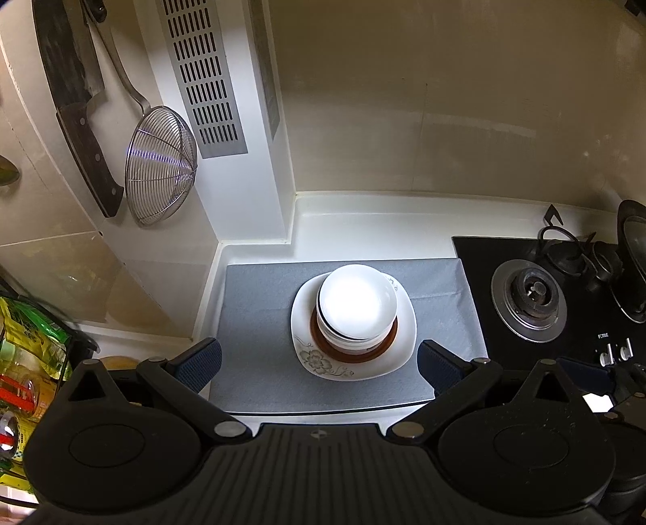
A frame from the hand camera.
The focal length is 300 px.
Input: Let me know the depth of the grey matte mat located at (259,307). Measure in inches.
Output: 21.9
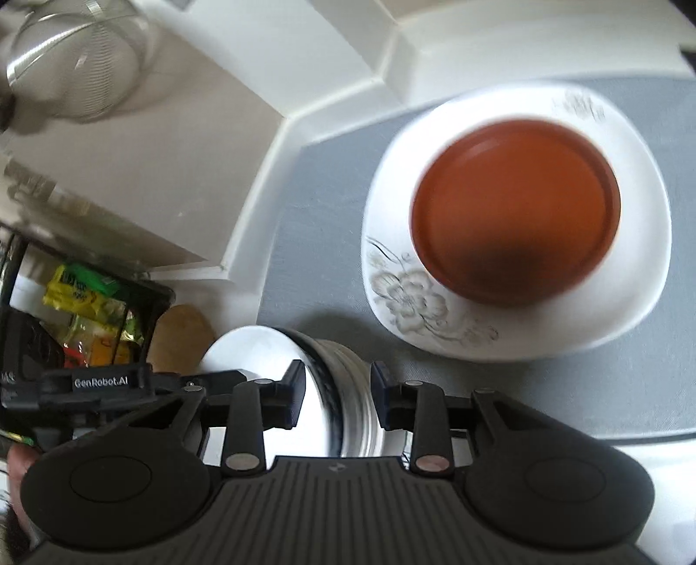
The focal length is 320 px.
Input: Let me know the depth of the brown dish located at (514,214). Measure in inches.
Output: 7.4
